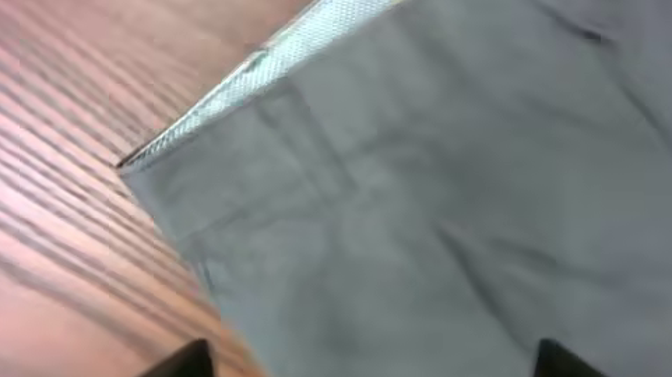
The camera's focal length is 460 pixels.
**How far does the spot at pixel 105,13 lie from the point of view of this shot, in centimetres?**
17.4 centimetres

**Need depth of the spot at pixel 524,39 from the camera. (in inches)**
6.9 inches

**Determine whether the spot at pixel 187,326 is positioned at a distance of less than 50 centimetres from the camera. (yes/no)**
Yes

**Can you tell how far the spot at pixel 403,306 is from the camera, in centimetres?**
20.7 centimetres

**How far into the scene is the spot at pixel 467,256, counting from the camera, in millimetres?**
200 millimetres

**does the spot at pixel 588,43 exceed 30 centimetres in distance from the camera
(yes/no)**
No

